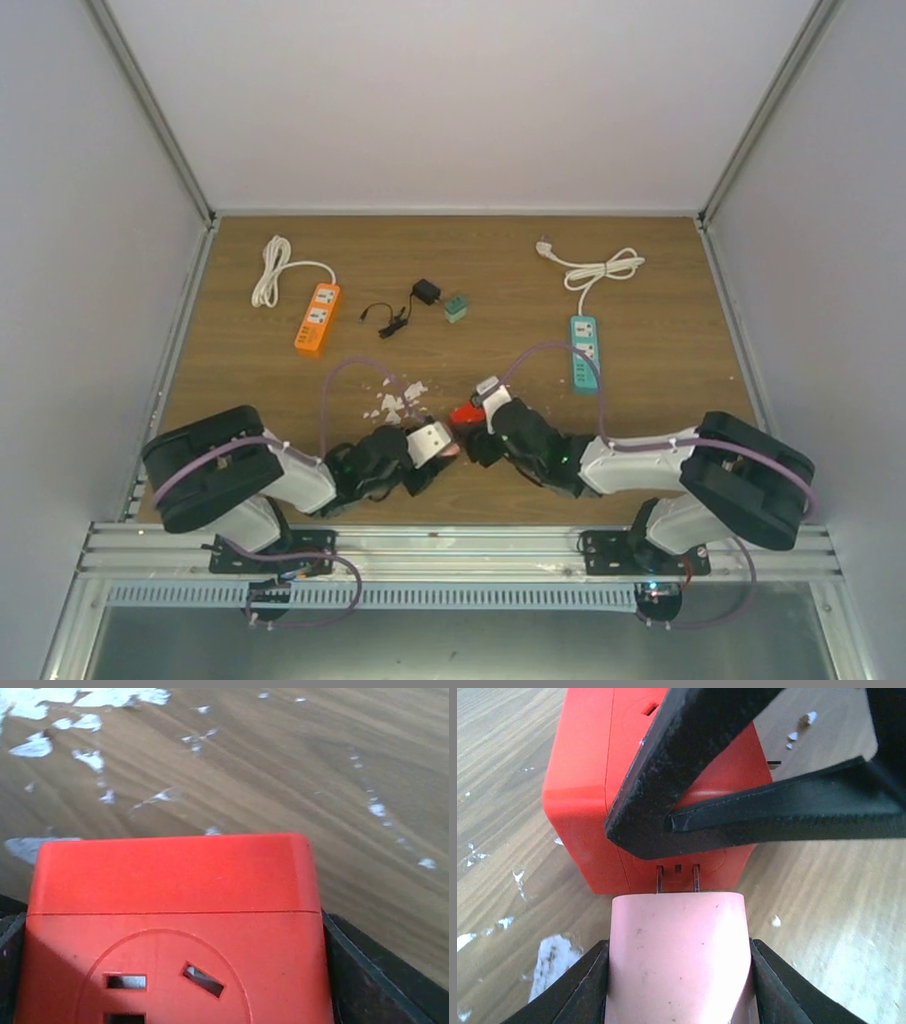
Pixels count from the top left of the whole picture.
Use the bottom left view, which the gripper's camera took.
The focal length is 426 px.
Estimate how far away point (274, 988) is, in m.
0.073
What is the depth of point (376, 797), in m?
0.151
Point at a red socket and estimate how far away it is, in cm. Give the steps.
Location: (172, 947)
Edges: (24, 943), (324, 943)
Size in pixels = 324 − 24 = 300 px
Actual size ≈ 5.7 cm
Distance from the camera = focal length × actual size / size in pixels = 426 × 5.7 / 300 = 8.1 cm
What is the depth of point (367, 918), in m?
0.133
